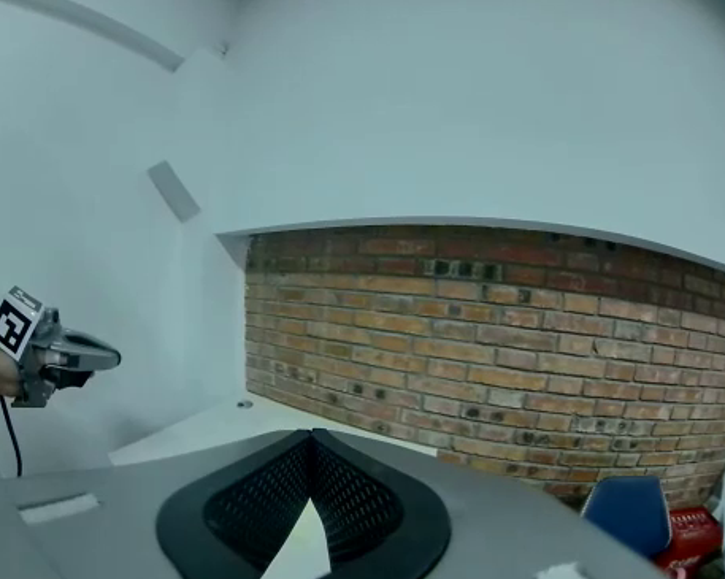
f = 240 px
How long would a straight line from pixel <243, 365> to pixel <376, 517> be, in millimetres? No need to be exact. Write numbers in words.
One thousand twenty-two millimetres
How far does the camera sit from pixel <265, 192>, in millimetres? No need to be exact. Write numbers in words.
Six hundred eighty-nine millimetres
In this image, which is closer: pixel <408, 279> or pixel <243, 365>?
Pixel <408, 279>
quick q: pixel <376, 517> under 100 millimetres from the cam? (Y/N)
Y
